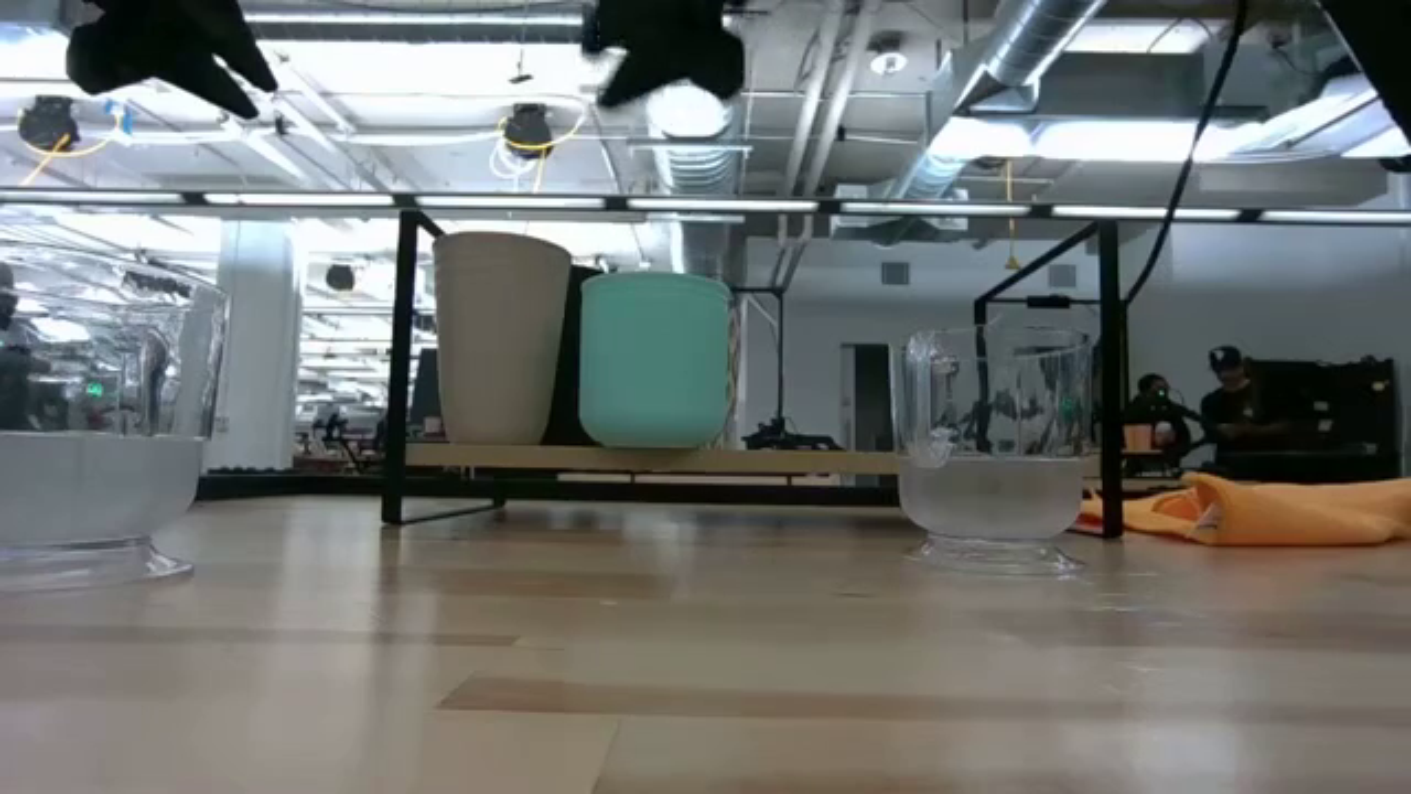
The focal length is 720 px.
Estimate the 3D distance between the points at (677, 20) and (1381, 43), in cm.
37.7
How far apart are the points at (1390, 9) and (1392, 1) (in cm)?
0.4
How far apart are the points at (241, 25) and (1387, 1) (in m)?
0.652
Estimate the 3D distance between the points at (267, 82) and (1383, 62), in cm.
65.4
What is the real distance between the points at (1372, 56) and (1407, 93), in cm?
2.7
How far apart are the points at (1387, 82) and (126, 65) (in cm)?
74.3
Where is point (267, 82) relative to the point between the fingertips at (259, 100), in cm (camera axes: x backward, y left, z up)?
1.1, -1.3, 0.7
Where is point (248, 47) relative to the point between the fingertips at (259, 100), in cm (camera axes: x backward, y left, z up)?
2.0, -0.5, 2.5
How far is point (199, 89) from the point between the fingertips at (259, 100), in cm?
3.4
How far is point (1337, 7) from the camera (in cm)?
39.5
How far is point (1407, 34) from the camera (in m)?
0.371
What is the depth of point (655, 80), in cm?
39.4
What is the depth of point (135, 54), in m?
0.451
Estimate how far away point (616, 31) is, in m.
0.340
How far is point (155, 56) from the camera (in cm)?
45.5
